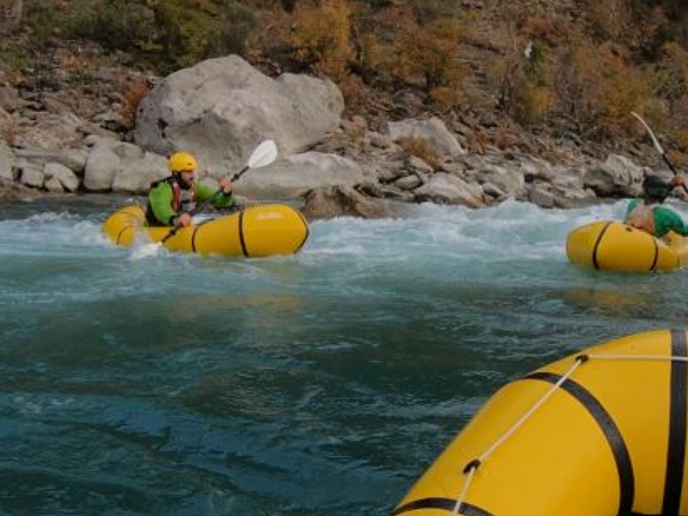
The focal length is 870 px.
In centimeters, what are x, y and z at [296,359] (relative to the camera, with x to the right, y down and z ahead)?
(-25, 58, 521)

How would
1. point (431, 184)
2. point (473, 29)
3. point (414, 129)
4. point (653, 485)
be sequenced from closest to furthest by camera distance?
point (653, 485) → point (431, 184) → point (414, 129) → point (473, 29)

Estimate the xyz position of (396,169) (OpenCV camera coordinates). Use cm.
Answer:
(95, -154, 1502)

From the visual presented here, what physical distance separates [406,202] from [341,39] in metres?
7.21

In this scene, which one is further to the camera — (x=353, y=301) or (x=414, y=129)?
(x=414, y=129)

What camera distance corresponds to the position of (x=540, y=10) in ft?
85.3

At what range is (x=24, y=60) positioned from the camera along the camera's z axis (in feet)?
58.2

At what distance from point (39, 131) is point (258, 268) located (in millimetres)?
8373

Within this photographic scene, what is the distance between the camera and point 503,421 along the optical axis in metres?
2.56

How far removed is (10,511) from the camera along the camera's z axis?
3331 millimetres

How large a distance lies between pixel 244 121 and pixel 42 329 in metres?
9.77

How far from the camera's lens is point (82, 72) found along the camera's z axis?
17.7 meters

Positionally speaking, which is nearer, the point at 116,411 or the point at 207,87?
the point at 116,411

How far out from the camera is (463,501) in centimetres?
219

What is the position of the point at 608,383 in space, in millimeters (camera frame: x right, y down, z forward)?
(835, 393, 2668)

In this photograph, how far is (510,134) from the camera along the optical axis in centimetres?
1897

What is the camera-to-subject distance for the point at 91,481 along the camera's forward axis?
3.57 m

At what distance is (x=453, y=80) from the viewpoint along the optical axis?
66.0 ft

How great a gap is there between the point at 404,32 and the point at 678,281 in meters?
15.0

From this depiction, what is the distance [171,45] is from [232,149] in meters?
5.08

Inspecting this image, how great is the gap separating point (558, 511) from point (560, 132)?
18706 millimetres

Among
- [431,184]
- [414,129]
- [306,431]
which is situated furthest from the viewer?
[414,129]

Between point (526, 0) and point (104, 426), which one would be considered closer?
point (104, 426)
